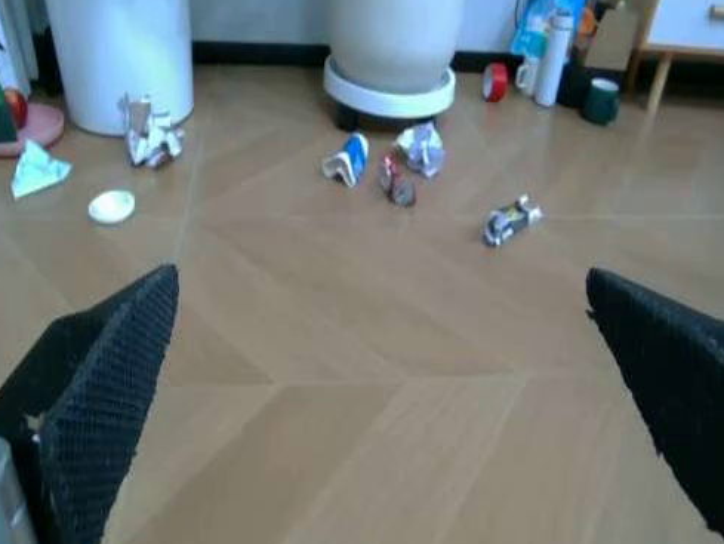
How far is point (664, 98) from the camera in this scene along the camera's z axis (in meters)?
1.761

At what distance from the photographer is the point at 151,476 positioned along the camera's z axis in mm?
577

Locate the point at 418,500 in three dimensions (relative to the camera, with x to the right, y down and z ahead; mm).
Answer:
(70, 215, 601)

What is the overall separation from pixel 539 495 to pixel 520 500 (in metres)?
0.027

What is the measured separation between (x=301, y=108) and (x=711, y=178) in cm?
115.4

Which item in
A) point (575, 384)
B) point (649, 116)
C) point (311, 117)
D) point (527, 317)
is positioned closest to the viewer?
point (575, 384)

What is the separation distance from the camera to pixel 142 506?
0.551 metres

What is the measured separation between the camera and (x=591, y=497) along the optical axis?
0.631m

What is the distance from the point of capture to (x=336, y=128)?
1.346m

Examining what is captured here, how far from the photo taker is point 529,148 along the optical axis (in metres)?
1.367

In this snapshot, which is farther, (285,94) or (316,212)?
(285,94)

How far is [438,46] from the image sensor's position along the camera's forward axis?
1.234 m

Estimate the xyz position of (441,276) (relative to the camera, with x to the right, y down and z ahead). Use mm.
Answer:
(151, 5, 920)

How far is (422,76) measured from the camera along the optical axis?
1.253m

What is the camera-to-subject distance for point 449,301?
0.872m

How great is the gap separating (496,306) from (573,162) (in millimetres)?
627

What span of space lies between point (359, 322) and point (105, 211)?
55.5 cm

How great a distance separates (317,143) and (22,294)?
737mm

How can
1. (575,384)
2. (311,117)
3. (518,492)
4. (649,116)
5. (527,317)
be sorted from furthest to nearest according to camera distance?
(649,116)
(311,117)
(527,317)
(575,384)
(518,492)

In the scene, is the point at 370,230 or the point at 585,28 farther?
the point at 585,28

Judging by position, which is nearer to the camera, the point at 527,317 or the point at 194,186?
the point at 527,317

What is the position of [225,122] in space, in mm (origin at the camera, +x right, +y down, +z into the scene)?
(-382, -315, 1301)

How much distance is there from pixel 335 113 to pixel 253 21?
456mm
